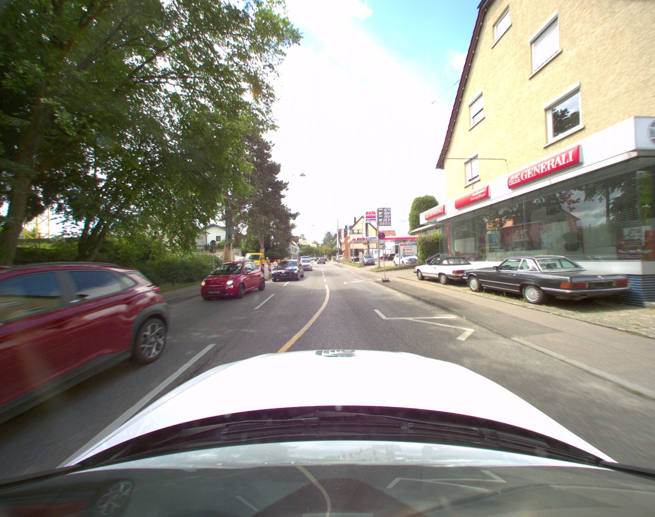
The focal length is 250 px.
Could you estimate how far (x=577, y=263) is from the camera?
691 cm

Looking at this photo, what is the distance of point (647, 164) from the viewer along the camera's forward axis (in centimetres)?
643

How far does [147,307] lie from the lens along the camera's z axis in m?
3.70

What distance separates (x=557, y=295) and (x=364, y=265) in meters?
28.7

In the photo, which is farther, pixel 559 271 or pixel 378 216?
pixel 378 216

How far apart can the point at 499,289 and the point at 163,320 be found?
9200 mm

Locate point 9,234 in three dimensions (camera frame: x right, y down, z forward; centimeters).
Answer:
(-909, -62, 691)

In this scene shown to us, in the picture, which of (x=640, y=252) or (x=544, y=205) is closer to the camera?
(x=640, y=252)

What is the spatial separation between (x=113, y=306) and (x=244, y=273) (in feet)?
24.4

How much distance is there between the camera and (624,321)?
4.77 metres

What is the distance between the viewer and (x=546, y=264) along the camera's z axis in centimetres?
735

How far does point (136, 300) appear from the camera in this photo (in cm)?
356

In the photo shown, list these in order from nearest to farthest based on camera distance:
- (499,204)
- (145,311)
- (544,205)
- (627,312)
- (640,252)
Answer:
(145,311)
(627,312)
(640,252)
(499,204)
(544,205)

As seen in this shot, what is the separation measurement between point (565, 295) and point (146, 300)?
8.86 meters

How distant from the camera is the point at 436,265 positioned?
12337mm

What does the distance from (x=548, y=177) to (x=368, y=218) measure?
1871 centimetres

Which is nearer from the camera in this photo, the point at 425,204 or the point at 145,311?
the point at 145,311

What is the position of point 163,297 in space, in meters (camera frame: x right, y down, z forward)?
(-2.78, 0.66, 4.04)

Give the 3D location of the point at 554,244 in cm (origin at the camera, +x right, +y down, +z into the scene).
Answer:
(746, -41, 823)

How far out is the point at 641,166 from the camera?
6.59m

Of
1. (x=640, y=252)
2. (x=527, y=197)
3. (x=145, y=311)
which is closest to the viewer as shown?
(x=145, y=311)

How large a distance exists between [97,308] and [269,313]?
156 inches

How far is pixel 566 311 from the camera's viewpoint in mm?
5679
